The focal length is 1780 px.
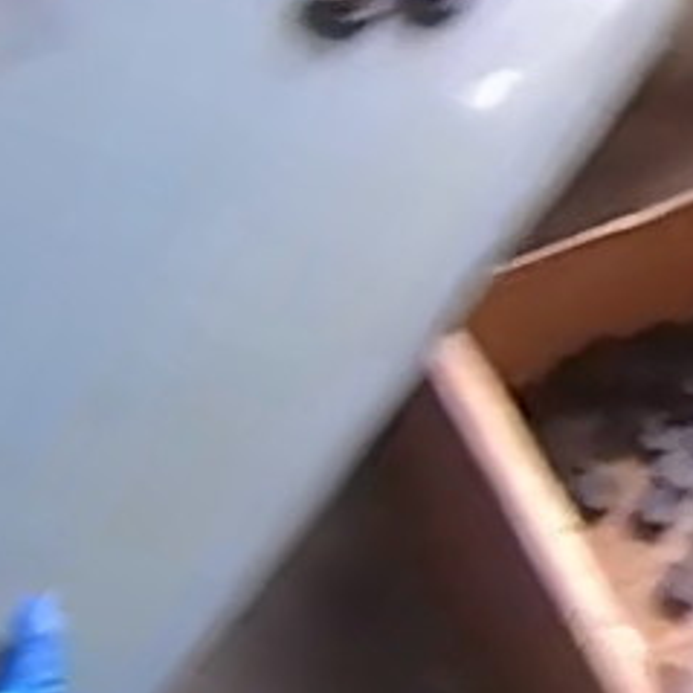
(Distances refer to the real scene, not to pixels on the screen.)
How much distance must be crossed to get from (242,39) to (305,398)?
15.9cm

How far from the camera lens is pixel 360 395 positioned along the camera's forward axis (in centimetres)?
62.1

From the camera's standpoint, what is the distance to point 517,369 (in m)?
1.318

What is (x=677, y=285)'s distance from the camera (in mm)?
1358

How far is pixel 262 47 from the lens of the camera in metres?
0.685

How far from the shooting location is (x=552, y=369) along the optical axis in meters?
1.335

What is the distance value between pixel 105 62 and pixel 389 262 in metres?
0.145

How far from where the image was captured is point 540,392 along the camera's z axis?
1.345m

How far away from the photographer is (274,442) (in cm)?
61.1

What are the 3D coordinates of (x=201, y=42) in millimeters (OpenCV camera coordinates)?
(-56, -118, 685)

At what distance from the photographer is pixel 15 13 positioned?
70.4cm

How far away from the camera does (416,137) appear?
66.1 centimetres

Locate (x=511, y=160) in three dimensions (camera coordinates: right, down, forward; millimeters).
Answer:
(62, -69, 665)

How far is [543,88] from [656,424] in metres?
0.746

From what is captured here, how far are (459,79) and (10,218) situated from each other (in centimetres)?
18.1

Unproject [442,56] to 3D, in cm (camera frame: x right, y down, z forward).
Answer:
(3.7, -11.3, 69.4)
